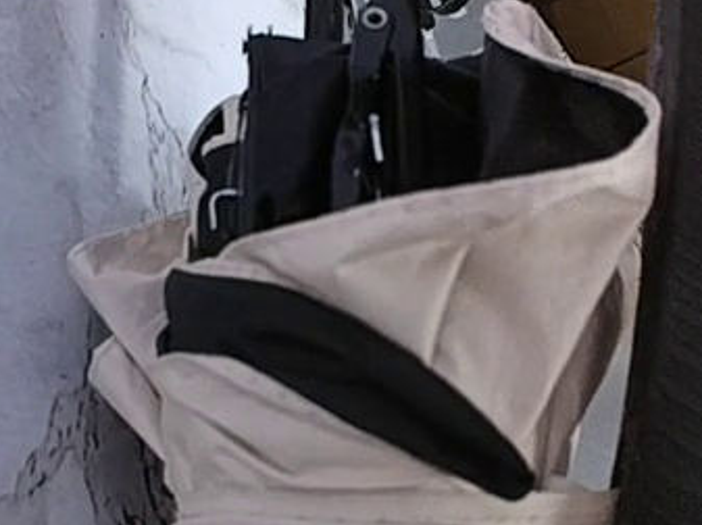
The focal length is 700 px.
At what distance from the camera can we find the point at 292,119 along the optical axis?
87mm

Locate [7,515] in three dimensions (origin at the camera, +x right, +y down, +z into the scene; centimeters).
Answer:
(-4.9, 3.6, 8.8)

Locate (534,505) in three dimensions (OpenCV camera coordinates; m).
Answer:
(0.017, 0.022, 0.061)

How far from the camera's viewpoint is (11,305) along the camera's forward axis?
103mm

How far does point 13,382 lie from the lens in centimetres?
9.8

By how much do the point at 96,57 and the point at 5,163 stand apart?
4.0 cm

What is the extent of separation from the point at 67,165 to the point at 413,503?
0.309ft

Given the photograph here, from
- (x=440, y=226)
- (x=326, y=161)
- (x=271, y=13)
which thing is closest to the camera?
(x=440, y=226)

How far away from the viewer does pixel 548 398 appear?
6.6 cm

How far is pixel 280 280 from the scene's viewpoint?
6.8cm

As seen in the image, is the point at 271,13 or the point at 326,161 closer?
the point at 326,161

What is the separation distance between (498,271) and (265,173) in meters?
0.035

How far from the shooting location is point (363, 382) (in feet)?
0.211

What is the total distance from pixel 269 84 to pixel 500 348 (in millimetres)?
45

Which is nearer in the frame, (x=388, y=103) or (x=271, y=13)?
(x=388, y=103)

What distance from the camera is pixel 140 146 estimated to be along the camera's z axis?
0.141 meters

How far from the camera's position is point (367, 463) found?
2.50 inches

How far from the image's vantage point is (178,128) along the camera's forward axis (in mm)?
154

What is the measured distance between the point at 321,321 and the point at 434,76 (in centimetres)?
4.3

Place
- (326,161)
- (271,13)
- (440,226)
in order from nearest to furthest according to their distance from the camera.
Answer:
(440,226), (326,161), (271,13)

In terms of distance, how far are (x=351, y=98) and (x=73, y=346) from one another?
6.1 cm

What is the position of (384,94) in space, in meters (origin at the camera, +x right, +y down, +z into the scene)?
(0.005, -0.022, 0.091)

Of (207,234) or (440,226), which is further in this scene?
(207,234)
